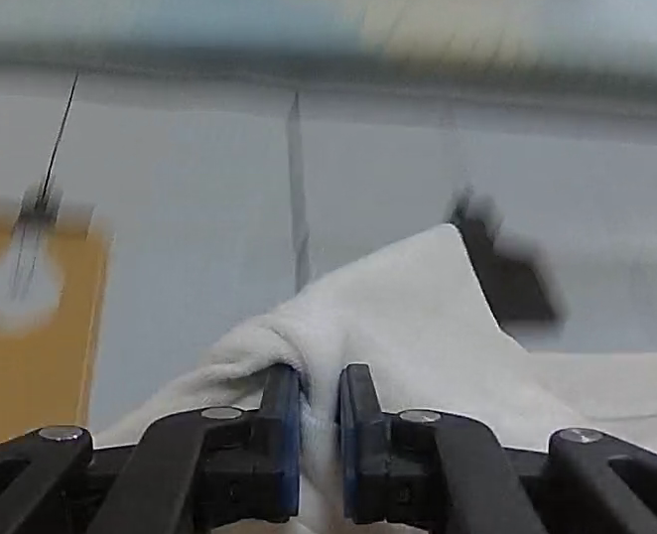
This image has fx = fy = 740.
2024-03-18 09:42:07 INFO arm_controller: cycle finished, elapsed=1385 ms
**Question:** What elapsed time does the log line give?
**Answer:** 1385 ms

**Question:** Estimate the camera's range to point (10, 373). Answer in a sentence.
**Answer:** It's 0.225 m away.

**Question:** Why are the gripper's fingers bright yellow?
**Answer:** The gripper's fingers are not yellow; they are black.

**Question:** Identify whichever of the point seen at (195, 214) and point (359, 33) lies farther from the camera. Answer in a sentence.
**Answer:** Point (359, 33) is deeper.

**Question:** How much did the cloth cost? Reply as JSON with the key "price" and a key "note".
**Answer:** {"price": null, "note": "The price can't be told from the photo."}

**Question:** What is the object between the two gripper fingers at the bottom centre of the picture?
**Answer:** A piece of white cloth

